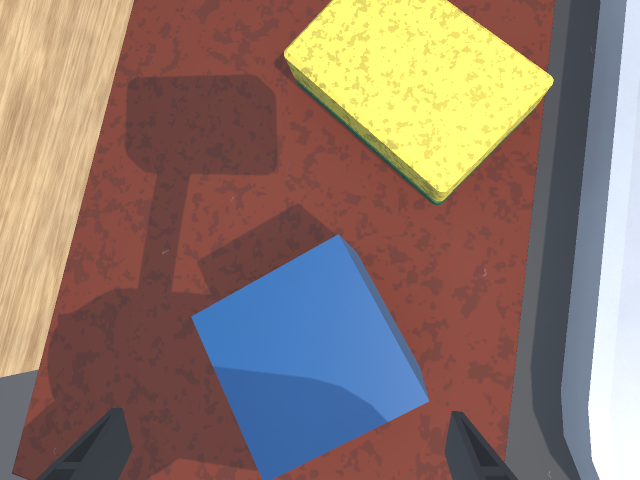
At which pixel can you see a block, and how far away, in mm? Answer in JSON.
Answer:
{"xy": [309, 358], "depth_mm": 120}

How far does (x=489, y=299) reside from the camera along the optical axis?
0.537 ft

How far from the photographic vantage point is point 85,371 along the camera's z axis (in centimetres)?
19.4

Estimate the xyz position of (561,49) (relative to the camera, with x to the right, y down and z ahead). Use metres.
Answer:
(0.102, -0.081, 0.171)

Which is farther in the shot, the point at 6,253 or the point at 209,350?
the point at 6,253

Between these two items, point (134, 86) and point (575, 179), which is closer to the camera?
point (575, 179)

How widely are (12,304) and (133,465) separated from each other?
0.23 meters

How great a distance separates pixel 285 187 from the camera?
187 mm

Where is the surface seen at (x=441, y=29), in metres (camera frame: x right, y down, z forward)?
(0.047, -0.081, 0.155)

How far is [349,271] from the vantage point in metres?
0.12

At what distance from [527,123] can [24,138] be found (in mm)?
356

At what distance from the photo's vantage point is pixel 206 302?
0.613ft

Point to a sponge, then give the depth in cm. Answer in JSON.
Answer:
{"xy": [417, 85], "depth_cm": 15.4}

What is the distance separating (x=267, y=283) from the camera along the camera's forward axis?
126 mm

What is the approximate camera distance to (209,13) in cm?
20.7

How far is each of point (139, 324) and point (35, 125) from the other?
0.780ft

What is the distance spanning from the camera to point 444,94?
0.15 m

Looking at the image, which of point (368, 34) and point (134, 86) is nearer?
point (368, 34)

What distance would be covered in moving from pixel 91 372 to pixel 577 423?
0.675 ft
